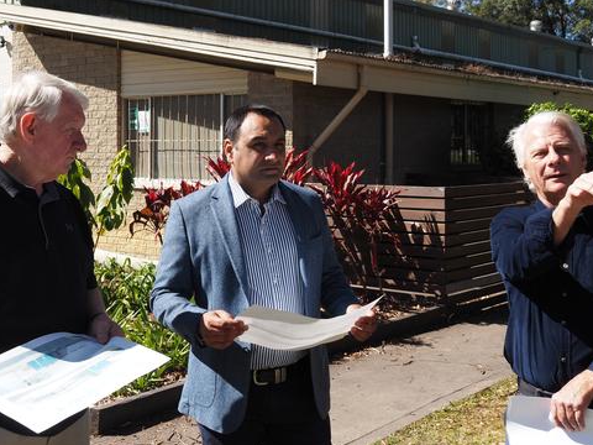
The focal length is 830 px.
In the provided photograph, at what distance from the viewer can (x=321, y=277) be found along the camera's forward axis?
342 cm

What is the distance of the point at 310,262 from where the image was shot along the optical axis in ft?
10.8

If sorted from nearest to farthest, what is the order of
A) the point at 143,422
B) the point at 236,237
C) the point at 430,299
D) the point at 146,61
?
the point at 236,237
the point at 143,422
the point at 430,299
the point at 146,61

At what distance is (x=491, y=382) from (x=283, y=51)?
521 centimetres

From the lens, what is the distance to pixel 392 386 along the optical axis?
6877 mm

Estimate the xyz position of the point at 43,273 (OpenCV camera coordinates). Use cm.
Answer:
(-84, 17, 274)

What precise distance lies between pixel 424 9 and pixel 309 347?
67.2 ft

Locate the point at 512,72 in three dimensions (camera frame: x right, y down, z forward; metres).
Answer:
(6.01, -4.19, 23.27)

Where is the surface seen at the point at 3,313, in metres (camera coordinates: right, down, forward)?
(-0.94, 0.29, 2.63)

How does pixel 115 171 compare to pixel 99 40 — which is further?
pixel 99 40

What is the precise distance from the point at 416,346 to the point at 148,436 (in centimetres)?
347

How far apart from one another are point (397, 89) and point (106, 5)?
6277 millimetres

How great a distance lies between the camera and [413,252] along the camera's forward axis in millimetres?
9201

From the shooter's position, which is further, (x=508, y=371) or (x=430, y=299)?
(x=430, y=299)

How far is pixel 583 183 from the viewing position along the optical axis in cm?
248

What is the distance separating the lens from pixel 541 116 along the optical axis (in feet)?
9.83

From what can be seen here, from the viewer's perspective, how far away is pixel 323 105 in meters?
11.8

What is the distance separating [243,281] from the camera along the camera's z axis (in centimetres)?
315

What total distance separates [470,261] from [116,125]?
6499 mm

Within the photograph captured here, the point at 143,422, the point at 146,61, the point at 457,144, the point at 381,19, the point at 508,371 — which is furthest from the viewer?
the point at 381,19

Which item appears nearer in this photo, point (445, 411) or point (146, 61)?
point (445, 411)

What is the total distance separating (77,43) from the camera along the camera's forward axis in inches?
535

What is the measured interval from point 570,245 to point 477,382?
4399 mm
